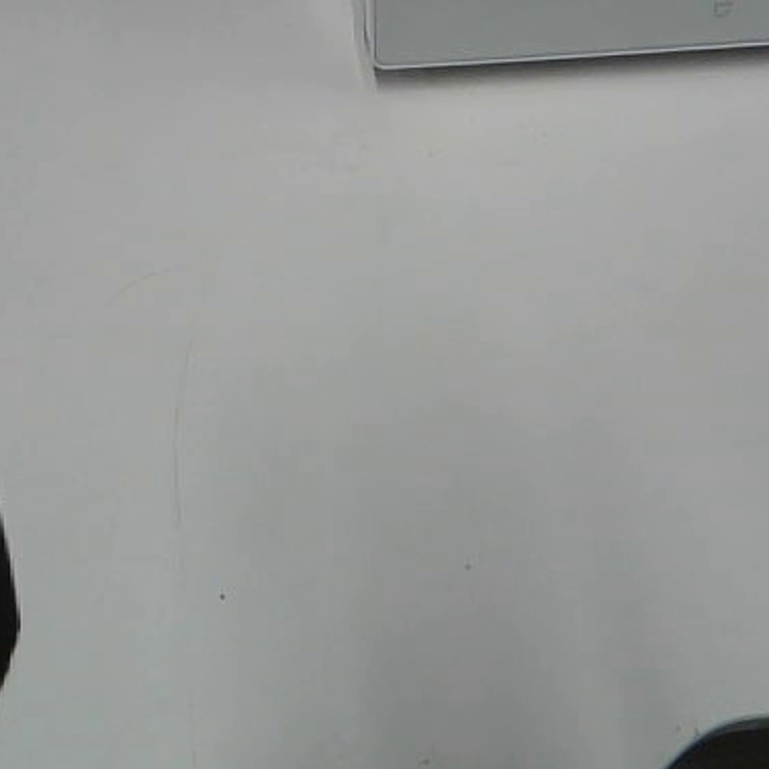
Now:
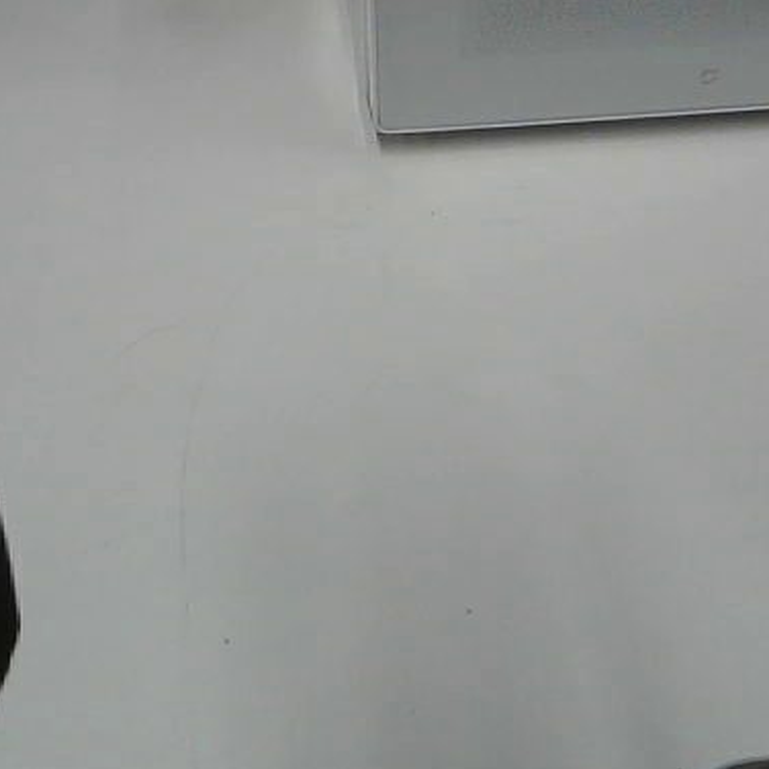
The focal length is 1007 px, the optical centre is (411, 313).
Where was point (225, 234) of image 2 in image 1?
[217, 175]
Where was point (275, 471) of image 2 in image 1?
[269, 424]
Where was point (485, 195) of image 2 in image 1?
[486, 135]
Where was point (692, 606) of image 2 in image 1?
[693, 563]
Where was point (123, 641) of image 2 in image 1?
[117, 597]
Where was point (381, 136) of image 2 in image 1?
[378, 71]
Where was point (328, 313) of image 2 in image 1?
[323, 260]
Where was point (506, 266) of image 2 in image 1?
[507, 211]
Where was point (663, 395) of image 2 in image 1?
[667, 346]
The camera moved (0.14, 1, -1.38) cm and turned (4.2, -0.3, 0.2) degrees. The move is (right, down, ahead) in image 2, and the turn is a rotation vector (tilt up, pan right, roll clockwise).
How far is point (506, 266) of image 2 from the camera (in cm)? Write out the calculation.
In image 1: (507, 211)
Lens distortion: small
Without the rotation = (507, 211) rotated by (-4.2, 0.3, -0.2) degrees = (512, 285)
Disparity in y = 285 - 266 = 19 px
Pixels from centre = 285 - 313 = -28 px
Depth = (focal length * move down - pixels from centre * move ahead) / disparity = (1007 * 1 - (-28) * (-1.38)) / 19 = (1007 - 38.64) / 19 = 968.36 / 19 = 51.0 cm
